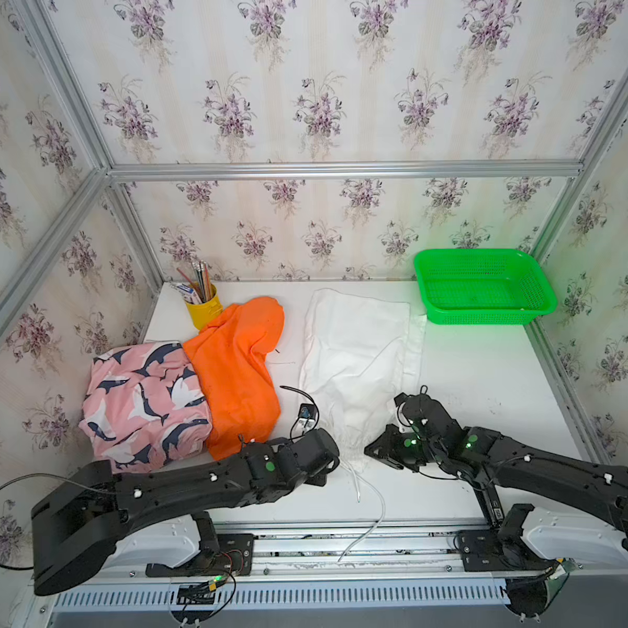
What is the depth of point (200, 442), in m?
0.853
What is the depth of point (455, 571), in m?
0.735
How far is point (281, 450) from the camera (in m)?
0.630
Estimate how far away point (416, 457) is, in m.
0.698
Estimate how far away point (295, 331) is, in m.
1.100
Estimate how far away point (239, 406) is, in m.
0.923
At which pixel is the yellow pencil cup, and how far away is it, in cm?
(202, 314), 105.4 cm
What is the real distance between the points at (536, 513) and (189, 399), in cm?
73.8
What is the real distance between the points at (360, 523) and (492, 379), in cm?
49.7
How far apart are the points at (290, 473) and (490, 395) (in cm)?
59.6
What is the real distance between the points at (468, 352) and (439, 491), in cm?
39.7
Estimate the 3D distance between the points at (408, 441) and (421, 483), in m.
0.183
